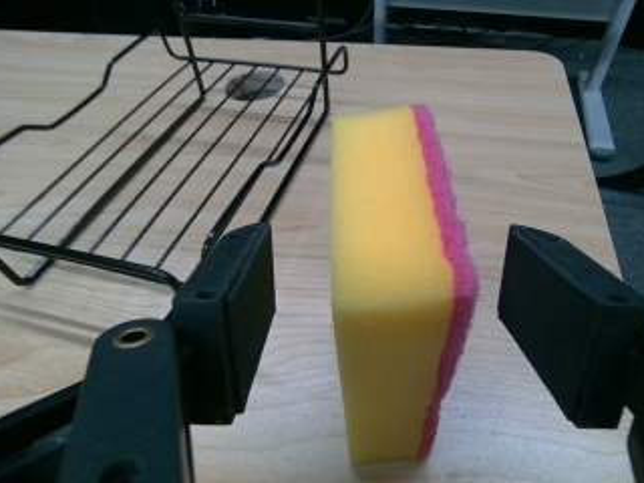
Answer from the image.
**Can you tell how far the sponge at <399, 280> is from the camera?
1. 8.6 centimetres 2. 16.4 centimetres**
1

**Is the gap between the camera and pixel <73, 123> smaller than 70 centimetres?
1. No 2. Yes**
2

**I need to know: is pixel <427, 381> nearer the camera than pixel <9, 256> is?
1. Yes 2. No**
1

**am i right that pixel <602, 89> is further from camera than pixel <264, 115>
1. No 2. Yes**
2

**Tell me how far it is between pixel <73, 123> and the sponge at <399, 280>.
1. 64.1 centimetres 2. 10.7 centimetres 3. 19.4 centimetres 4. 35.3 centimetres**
4

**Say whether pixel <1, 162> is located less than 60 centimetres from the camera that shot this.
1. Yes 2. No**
1

